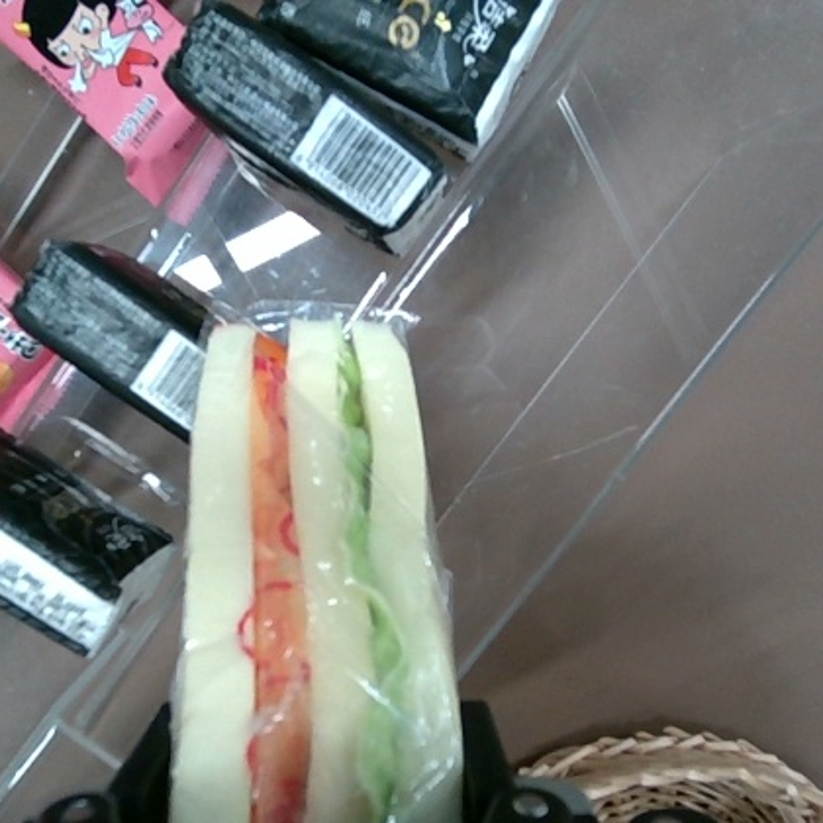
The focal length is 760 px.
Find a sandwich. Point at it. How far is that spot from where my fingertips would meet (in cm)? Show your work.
Where the fingertips would meet: at (329, 731), depth ~ 15.5 cm
Sandwich: at (318, 763), depth ~ 12.4 cm
Ahead = object depth - fingertip depth = 12.4 - 15.5 = -3.1 cm
Right of the fingertips ~ 0.0 cm
Down from the fingertips ~ -0.5 cm
Straight-line distance = sqrt(ahead**2 + right**2 + down**2) = sqrt((-3.1)**2 + 0.0**2 + (-0.5)**2) = 3.1 cm
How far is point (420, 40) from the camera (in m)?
0.207
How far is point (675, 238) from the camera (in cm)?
32.3
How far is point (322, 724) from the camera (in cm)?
12.7
